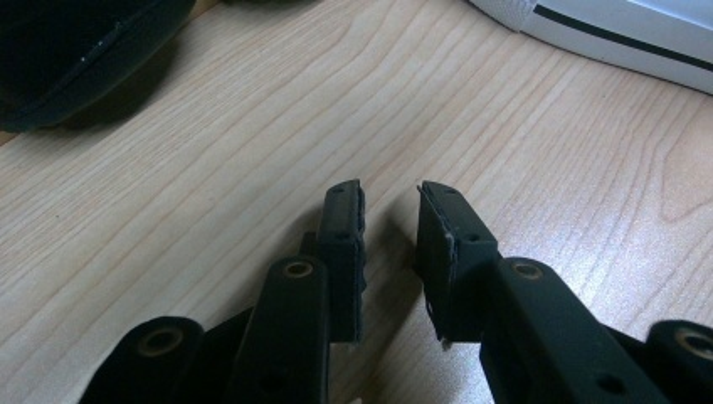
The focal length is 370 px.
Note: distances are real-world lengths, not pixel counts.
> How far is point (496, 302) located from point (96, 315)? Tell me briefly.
Close to 10.6 centimetres.
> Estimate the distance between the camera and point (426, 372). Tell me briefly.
The depth is 9.8 centimetres.
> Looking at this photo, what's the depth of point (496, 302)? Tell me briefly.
Maybe 6.8 centimetres.
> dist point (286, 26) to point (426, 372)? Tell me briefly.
I get 13.2 centimetres.
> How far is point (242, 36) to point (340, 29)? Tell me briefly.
It comes to 3.8 centimetres.
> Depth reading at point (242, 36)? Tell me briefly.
About 14.1 centimetres.
